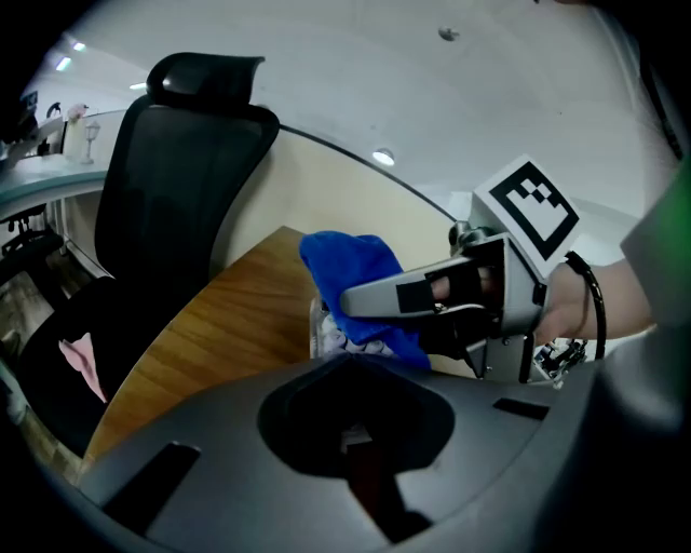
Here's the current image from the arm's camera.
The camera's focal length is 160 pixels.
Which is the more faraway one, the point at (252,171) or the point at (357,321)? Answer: point at (252,171)
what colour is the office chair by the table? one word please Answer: black
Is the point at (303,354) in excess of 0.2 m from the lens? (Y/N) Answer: N
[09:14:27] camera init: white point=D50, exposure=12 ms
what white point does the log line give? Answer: the log gives the white point as D50.
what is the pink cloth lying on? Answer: the seat of the chair
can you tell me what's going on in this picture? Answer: a hand-worn gripper with a black and white marker is holding a blue cloth over a clear container on a wooden table, with a black office chair nearby.
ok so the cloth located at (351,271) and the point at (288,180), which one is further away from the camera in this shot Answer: point at (288,180)
